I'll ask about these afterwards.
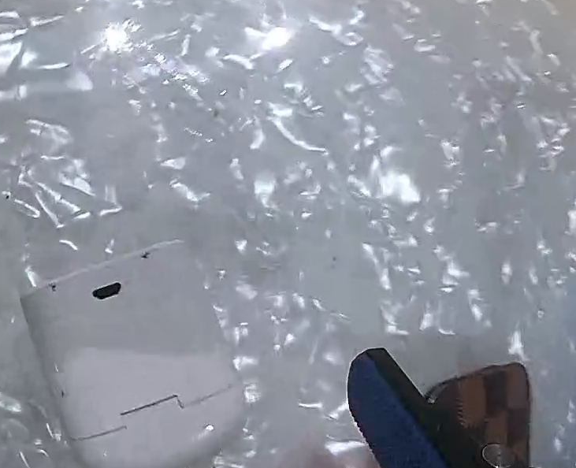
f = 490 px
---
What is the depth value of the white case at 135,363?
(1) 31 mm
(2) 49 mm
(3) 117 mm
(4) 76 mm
(3)

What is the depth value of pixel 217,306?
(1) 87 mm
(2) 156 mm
(2)

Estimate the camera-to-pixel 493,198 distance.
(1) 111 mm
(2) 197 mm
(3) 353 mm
(2)

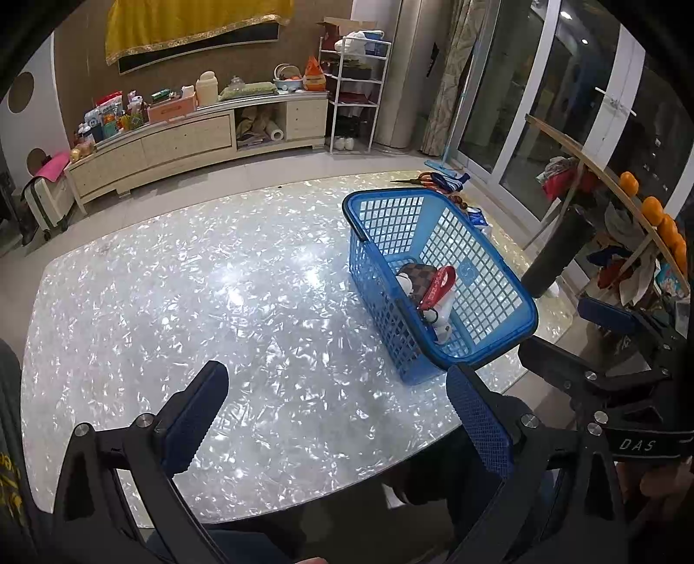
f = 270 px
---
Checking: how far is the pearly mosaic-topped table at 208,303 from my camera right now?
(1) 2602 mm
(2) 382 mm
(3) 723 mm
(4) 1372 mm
(2)

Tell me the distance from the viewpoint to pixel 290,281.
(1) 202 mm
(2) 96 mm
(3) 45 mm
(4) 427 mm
(4)

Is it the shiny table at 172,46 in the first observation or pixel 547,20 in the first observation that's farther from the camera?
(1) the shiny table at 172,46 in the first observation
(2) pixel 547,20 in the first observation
(2)

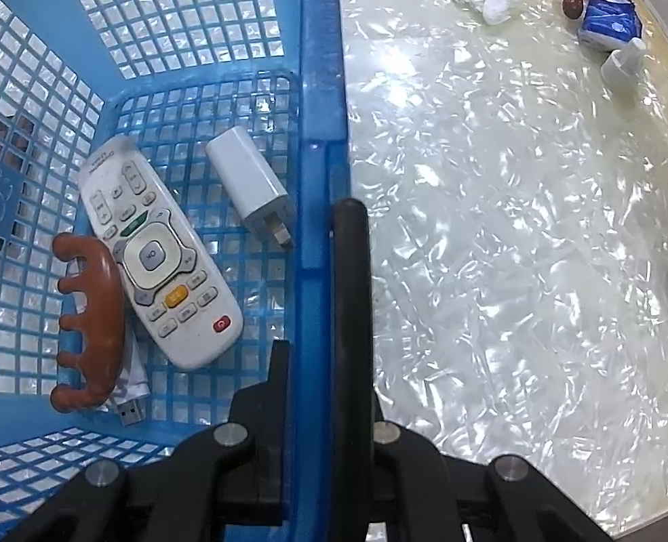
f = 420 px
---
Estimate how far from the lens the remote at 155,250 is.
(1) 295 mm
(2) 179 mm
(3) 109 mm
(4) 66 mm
(2)

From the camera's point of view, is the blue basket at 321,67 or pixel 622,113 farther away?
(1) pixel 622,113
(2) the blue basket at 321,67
(1)

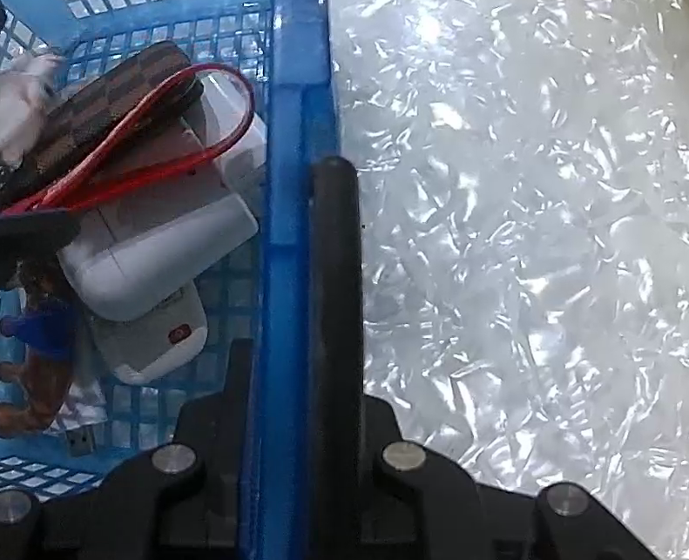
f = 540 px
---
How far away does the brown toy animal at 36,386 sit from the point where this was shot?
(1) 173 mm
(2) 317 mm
(1)

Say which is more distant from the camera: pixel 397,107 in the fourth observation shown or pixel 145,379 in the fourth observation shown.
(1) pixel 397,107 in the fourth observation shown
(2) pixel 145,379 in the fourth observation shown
(1)

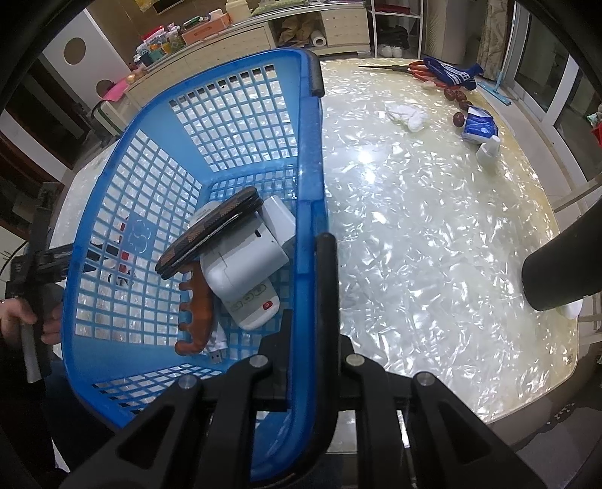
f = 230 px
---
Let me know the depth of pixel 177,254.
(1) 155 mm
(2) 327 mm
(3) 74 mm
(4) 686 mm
(1)

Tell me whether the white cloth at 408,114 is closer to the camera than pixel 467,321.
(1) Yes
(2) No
(2)

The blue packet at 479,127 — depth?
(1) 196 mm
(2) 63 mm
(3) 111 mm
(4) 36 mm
(1)

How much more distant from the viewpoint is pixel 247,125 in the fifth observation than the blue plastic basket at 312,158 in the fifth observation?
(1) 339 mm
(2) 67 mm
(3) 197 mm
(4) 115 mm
(4)

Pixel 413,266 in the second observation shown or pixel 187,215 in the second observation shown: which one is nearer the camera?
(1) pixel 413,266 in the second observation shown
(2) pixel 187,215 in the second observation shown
(1)

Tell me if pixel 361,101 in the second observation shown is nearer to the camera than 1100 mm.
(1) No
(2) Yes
(1)

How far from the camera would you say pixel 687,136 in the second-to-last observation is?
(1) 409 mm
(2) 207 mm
(2)

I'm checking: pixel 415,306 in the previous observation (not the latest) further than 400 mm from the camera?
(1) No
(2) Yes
(1)

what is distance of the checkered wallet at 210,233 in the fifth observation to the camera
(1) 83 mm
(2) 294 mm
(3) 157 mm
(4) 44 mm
(3)

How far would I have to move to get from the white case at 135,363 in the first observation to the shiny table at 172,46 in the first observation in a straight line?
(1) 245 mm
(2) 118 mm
(2)

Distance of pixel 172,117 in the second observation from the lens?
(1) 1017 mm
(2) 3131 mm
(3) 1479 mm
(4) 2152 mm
(1)

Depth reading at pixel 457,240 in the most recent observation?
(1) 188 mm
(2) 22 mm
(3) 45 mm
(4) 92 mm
(1)

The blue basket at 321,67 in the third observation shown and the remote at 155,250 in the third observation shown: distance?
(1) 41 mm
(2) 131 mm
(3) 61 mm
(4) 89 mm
(2)

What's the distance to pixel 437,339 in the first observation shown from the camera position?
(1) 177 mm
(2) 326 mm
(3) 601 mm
(1)

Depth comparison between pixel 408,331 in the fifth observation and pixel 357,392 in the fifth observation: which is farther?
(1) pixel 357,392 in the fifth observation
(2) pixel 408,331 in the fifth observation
(2)

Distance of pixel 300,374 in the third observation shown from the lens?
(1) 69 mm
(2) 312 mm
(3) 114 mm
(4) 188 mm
(1)

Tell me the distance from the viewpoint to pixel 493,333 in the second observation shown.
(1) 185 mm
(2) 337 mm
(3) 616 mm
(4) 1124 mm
(2)

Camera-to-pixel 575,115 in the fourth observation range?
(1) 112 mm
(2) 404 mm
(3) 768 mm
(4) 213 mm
(4)

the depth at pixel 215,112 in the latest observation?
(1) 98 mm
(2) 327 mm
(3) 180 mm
(3)

